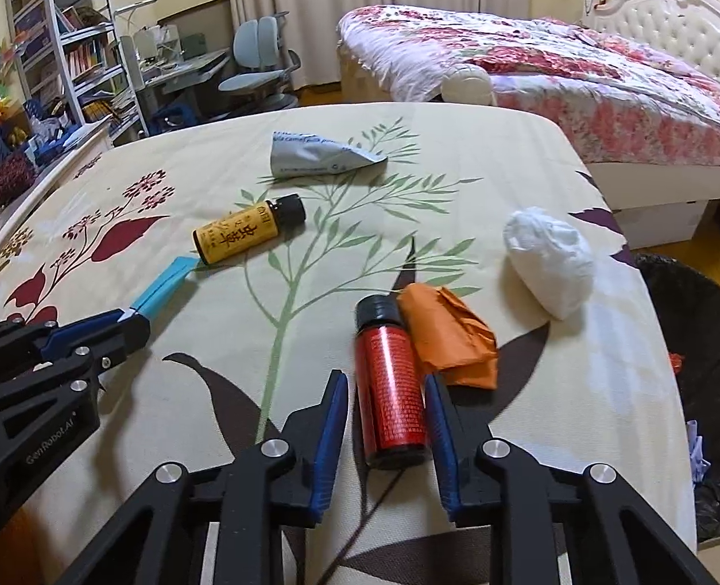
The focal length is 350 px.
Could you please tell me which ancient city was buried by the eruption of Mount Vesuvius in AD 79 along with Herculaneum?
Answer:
Pompeii
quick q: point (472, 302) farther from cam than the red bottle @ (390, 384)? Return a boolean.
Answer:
true
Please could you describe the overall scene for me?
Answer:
Two black grippers reach over a table covered with a leaf-patterned cloth, where small bottles and crumpled scraps are scattered. Behind the table is a bedroom with a floral-covered bed, a desk with a chair, and a bookshelf. A bin with a black lining stands to the right of the table.
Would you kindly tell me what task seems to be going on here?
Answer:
Robot grippers appear to be picking up or clearing small items from a table.
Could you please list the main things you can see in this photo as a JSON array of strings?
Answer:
["robot grippers", "red bottle with a black cap", "small yellow bottle with a black cap", "crumpled orange wrapper or paper", "crumpled white tissue or paper", "flattened pale tube or wrapper", "light blue strip-like object", "table with a patterned cloth", "bed with floral bedding", "desk chair", "desk", "bookshelf", "black-lined bin"]
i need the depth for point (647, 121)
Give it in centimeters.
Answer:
Roughly 60.2 cm.
